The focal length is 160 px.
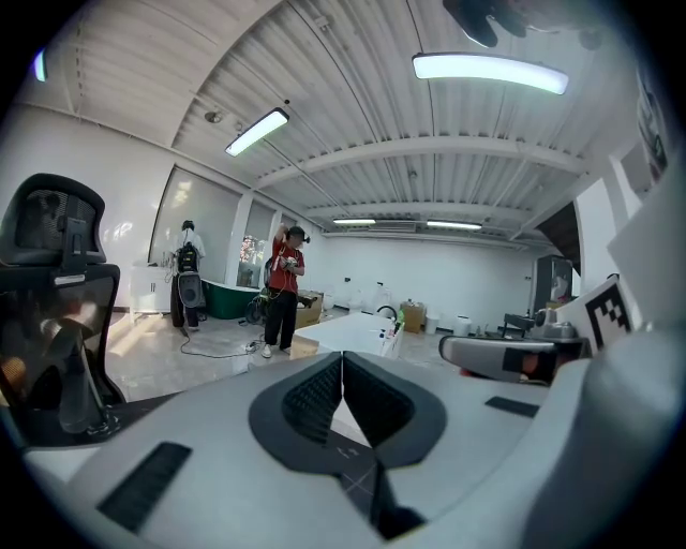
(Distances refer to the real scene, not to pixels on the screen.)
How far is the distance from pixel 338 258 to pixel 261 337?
354.6 centimetres

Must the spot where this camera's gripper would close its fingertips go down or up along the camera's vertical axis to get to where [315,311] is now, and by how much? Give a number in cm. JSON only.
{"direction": "down", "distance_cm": 63.8}

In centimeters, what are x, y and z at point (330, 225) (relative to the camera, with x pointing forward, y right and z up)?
(513.4, -38.0, 156.5)

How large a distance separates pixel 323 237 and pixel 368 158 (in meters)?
3.588

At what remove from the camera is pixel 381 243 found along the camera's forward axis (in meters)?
4.679

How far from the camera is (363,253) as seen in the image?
489.5cm

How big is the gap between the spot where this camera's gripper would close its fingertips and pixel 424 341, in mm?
3715

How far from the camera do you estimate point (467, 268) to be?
143.10 inches

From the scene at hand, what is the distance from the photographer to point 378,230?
14.908 feet

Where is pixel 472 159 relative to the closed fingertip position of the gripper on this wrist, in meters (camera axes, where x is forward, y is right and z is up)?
(1.465, 1.763, 1.619)

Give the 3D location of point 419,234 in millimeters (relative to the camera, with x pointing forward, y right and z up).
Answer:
(3969, 2037, 1041)

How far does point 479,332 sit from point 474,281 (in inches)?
54.36

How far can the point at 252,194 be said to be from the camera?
10.535 feet

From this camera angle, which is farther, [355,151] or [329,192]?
[329,192]

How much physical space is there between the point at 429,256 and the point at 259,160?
4486 millimetres

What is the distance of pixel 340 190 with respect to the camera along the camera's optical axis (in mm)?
3252

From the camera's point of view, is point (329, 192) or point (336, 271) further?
point (336, 271)

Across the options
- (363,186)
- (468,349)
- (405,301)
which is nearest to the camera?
(468,349)

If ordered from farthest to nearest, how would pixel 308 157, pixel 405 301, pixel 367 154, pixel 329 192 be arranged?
pixel 405 301 → pixel 329 192 → pixel 308 157 → pixel 367 154

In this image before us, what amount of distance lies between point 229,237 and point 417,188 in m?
3.887

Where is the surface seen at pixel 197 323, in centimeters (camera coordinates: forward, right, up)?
(180.2, -206.1, -70.9)

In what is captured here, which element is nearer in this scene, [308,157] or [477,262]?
[308,157]

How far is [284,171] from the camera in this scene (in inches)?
101.98

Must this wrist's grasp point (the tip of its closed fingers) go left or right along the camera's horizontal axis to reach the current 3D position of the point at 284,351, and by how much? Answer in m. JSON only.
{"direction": "left", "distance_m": 0.769}

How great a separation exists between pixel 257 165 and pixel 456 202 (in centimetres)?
393.8

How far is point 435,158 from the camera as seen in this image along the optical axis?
180.4cm

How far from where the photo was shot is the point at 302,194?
141.43 inches
